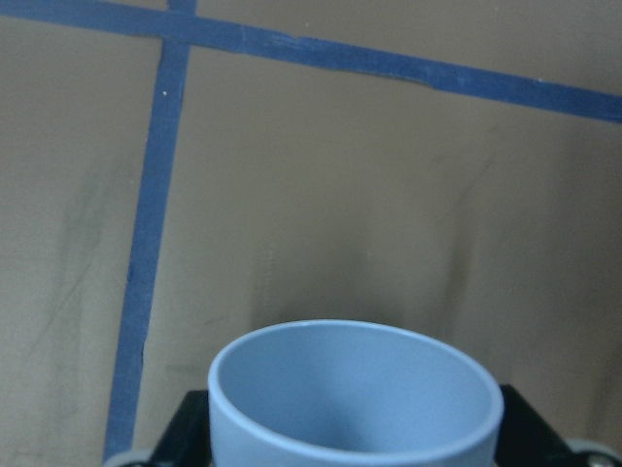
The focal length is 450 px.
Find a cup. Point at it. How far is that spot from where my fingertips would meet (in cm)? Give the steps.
Where the fingertips would meet: pixel (346, 397), depth ≈ 16.0 cm
Cup: pixel (318, 393), depth ≈ 15.9 cm
Ahead = object depth - fingertip depth = 15.9 - 16.0 = -0.1 cm
Right of the fingertips ≈ -1.0 cm
Down from the fingertips ≈ -0.2 cm
Straight-line distance = √(ahead² + right² + down²) = √((-0.1)² + (-1.0)² + (-0.2)²) = 1.0 cm
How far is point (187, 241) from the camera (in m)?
0.16
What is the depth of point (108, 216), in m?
0.16
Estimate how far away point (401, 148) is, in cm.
16.4
